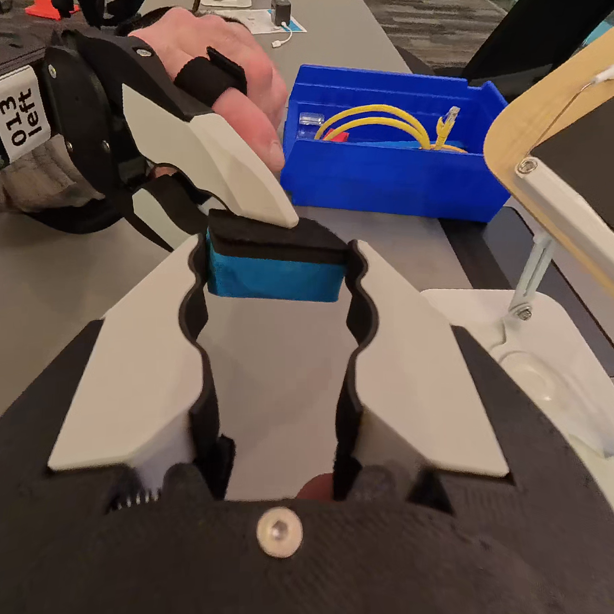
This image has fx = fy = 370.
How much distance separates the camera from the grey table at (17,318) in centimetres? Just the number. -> 33.6
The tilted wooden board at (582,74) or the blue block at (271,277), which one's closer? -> blue block
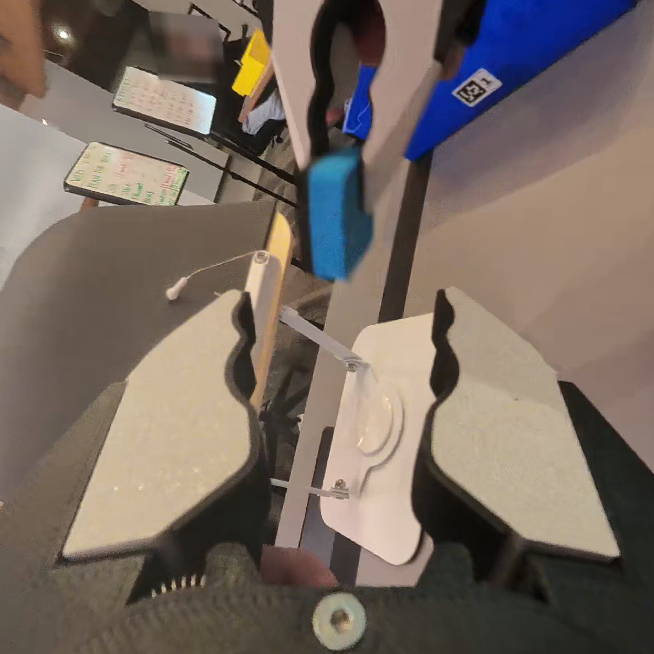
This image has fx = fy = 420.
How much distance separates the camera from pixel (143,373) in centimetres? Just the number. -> 9.3
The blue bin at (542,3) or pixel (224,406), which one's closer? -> pixel (224,406)
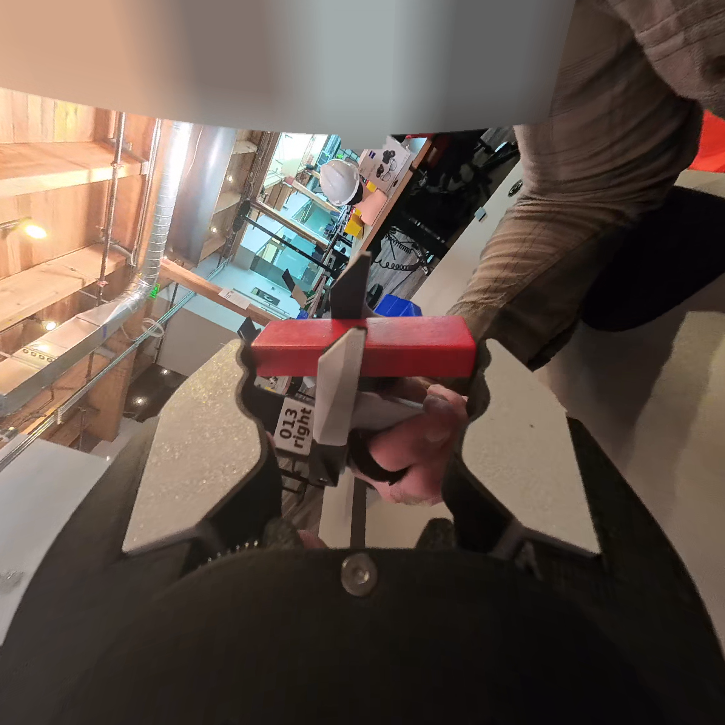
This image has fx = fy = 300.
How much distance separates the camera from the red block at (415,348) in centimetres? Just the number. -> 11.8
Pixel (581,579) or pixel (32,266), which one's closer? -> pixel (581,579)
